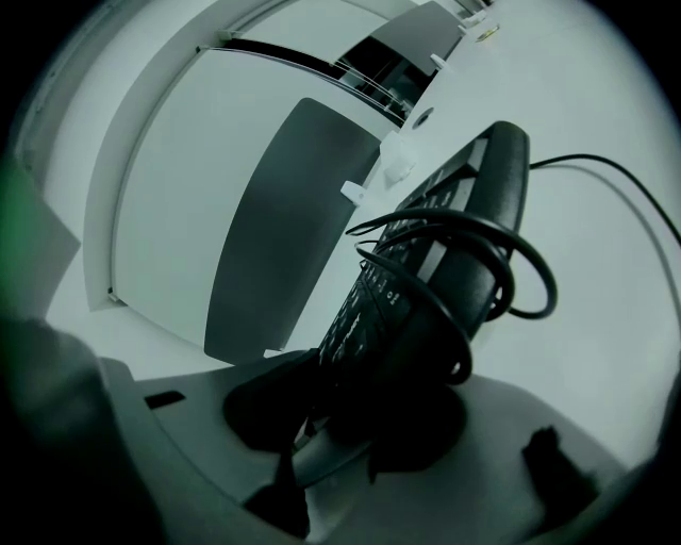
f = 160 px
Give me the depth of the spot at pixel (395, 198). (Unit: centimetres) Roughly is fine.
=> roughly 23 cm
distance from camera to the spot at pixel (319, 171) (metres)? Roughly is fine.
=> roughly 0.33 m
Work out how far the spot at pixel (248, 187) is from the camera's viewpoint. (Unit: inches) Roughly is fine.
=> roughly 12 in
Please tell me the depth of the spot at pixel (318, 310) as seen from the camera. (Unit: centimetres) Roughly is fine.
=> roughly 34 cm
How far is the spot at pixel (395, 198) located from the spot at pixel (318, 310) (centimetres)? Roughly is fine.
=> roughly 27 cm
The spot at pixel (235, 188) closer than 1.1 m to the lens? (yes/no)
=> yes
